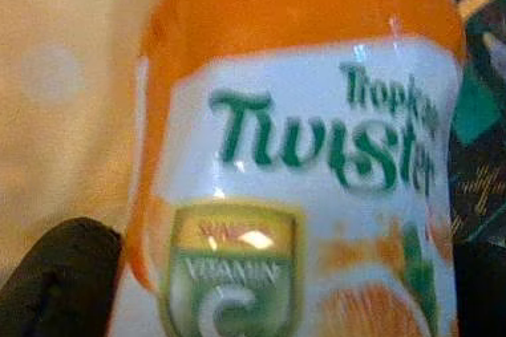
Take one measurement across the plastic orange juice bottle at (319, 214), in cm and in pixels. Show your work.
Real span ≈ 4.3 cm
Opposite edges: (130, 214), (449, 214)
Span in the image = 449 - 130 = 319 px
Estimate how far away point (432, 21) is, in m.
0.073
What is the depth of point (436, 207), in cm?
7.0
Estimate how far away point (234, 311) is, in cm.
6.2
